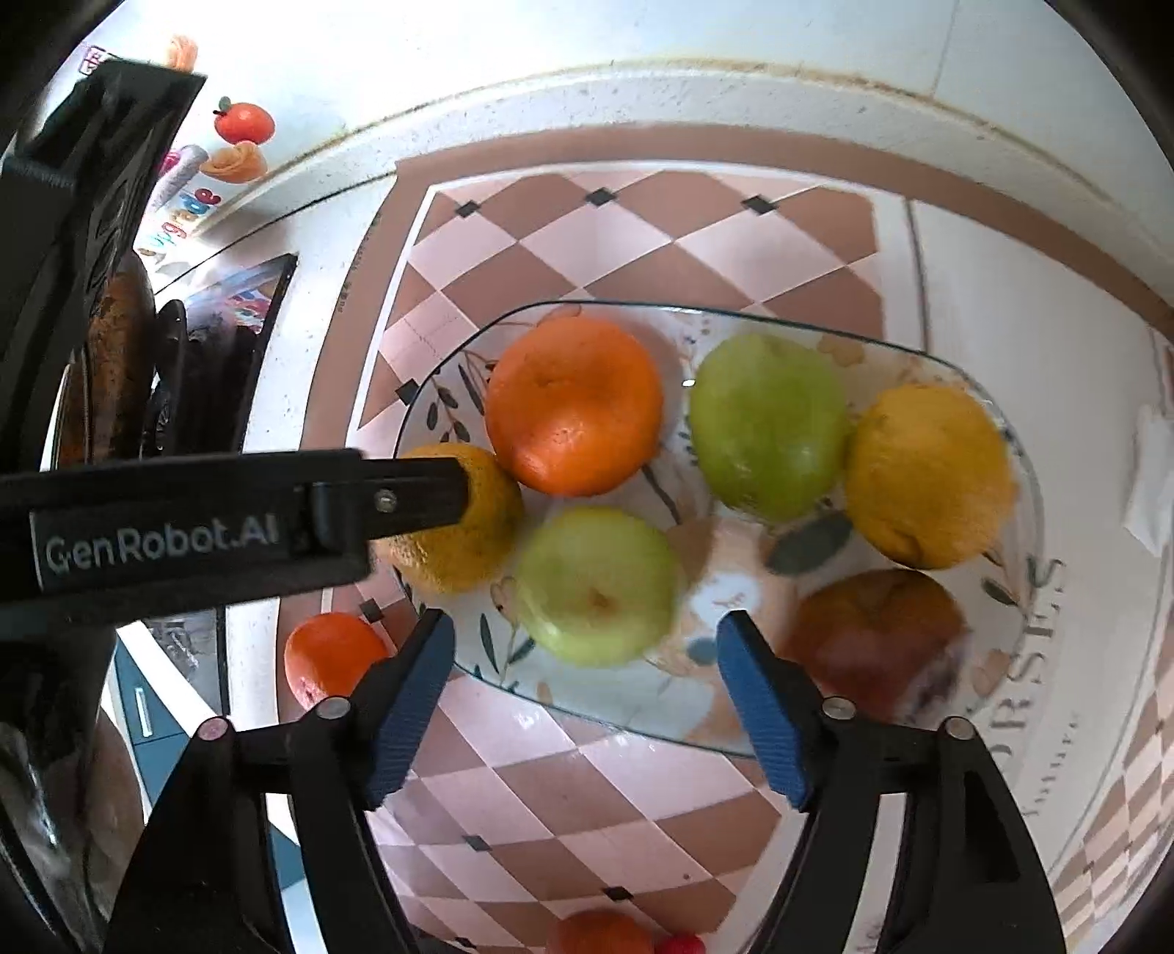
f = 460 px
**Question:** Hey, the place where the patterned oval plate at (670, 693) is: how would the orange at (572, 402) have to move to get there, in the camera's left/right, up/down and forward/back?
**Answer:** 3.6 cm right, 10.4 cm down and 2.3 cm forward

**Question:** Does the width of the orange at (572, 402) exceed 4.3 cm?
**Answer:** yep

